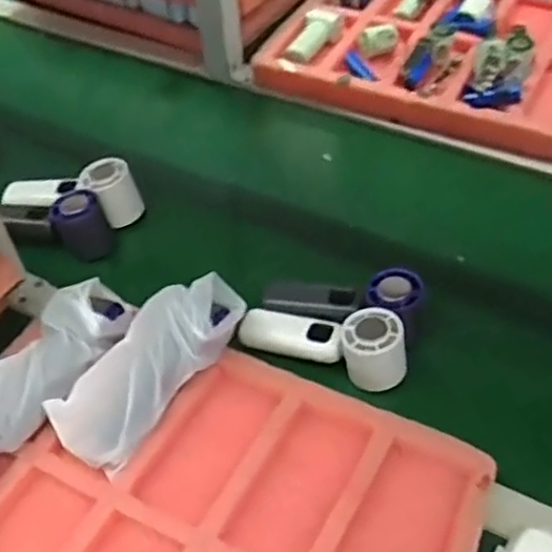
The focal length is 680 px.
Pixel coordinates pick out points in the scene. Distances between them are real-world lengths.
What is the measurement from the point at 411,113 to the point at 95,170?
37.5cm

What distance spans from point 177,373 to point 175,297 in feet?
0.213

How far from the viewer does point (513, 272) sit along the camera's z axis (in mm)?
794

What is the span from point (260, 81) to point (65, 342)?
1.640 feet

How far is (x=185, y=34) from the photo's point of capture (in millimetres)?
1022

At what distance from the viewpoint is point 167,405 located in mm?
557

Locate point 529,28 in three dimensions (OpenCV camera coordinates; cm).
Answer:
(32.2, -30.8, 92.4)

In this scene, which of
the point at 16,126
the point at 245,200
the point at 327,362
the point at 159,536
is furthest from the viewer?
the point at 16,126

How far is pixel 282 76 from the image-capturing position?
92.2 centimetres

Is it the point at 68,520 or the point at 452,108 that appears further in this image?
the point at 452,108

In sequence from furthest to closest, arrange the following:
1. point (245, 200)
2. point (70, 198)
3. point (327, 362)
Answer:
point (245, 200) > point (70, 198) > point (327, 362)

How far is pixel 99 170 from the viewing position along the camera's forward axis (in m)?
0.761

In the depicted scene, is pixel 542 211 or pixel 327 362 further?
pixel 542 211

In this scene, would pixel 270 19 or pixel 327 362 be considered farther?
pixel 270 19

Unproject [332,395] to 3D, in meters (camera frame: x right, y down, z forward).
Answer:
(0.048, 0.103, 0.575)

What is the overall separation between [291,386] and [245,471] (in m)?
0.088

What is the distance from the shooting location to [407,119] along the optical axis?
0.855 m

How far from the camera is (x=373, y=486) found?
0.518 meters

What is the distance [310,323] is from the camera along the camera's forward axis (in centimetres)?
63.1

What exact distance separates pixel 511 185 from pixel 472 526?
42.5 cm

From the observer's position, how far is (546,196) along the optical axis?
2.537 ft

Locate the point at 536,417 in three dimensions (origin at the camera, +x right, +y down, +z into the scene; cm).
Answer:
(23.3, 12.7, 59.9)

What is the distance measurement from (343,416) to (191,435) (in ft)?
0.418
